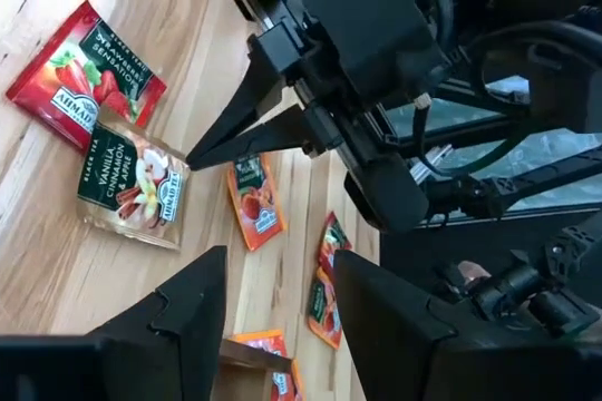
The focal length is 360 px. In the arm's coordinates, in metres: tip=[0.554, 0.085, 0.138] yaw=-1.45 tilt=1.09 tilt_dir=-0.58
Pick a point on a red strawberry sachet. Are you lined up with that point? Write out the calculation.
Red strawberry sachet: at (86, 74)
Where the gripper would land if lowered straight down: (83, 300)
Error right in the picture ≈ -0.030 m
Error up in the picture ≈ 0.115 m
Picture right, in the arm's axes = (cos(yaw), sin(yaw)) = (cos(-1.45), sin(-1.45)) = (0.121, -0.993)
Picture up, in the arm's axes = (-sin(yaw), cos(yaw)) = (0.993, 0.121)
Move = error right × picture right + error up × picture up = -0.030 × (0.121, -0.993) + 0.115 × (0.993, 0.121) = (0.111, 0.044) m
Goal = tip + move = (0.554, 0.085) + (0.111, 0.044) = (0.665, 0.129) m
Length of the move = √(0.111² + 0.044²) = 0.119 m
Lined up (within 0.02 m)? 0.119 ≥ 0.02, so no
